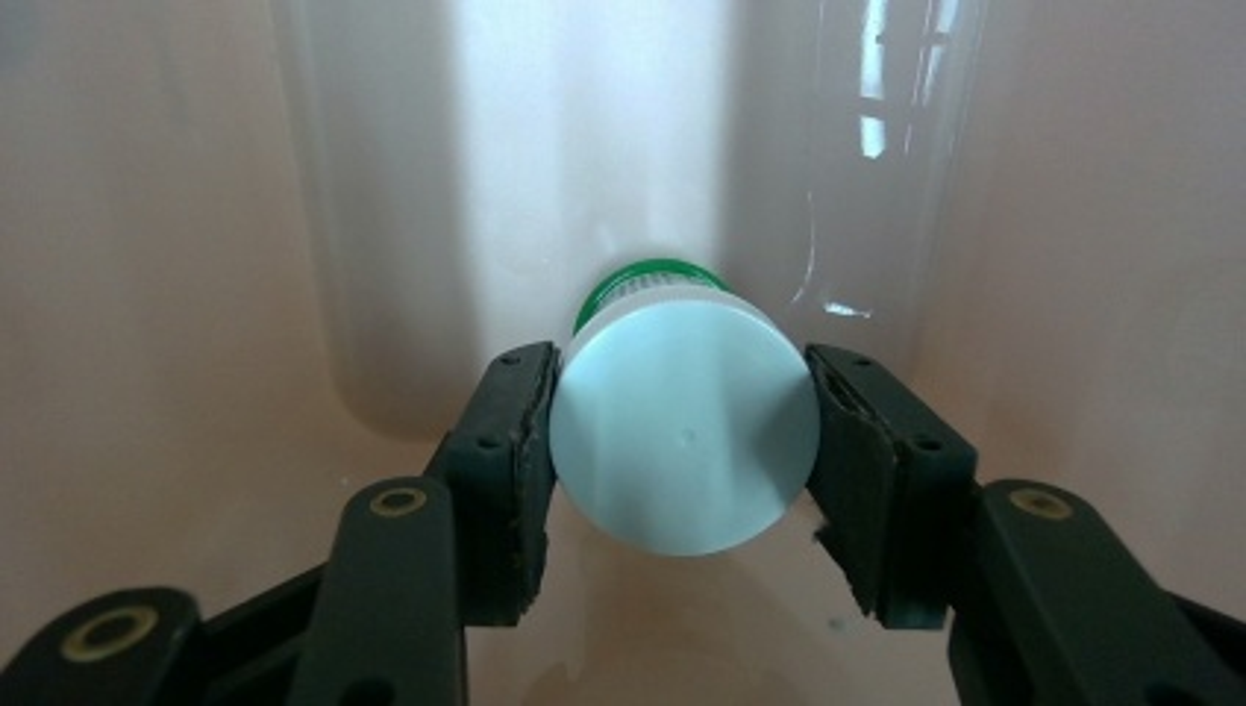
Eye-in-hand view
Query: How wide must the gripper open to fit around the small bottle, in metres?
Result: 0.038 meters
